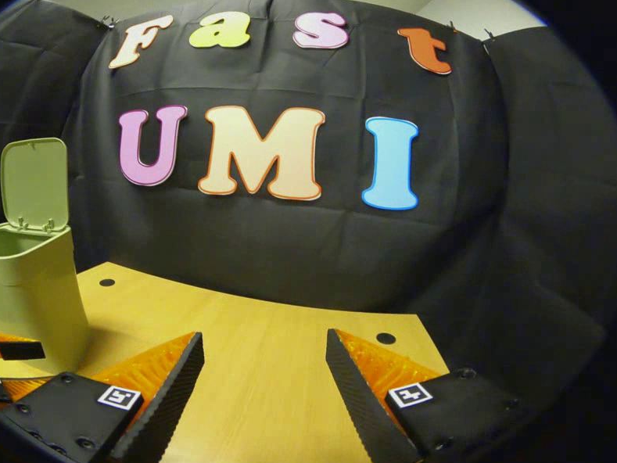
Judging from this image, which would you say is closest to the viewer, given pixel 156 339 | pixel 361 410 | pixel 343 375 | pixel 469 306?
pixel 361 410

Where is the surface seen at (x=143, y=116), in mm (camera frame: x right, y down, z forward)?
(-484, -417, 602)

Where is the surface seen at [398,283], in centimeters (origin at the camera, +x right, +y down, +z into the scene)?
(25.9, 15.9, 68.5)

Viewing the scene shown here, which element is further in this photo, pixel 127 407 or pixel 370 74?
pixel 370 74

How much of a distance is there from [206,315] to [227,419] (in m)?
0.327

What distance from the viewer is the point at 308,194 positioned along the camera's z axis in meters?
0.643

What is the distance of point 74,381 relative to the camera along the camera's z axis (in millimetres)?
48

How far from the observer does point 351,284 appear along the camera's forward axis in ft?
2.254

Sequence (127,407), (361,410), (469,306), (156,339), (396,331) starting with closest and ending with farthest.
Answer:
(127,407)
(361,410)
(156,339)
(396,331)
(469,306)

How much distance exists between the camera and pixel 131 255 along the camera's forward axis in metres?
0.699

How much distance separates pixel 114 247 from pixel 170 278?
252 millimetres

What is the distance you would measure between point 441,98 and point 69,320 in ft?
3.497

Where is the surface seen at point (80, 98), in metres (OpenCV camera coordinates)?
(-0.917, -0.683, 0.623)

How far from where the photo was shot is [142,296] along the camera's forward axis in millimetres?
561

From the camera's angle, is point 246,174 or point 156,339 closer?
point 156,339

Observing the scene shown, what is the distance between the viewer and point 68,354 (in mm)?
228

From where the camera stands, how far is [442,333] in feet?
2.361

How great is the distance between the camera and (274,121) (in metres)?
0.622

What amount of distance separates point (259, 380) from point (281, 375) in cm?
4.3

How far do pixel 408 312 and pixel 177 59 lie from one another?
1.188m

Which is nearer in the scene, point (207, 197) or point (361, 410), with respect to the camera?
point (361, 410)

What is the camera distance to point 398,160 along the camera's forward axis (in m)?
0.615

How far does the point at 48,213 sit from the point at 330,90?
734 millimetres
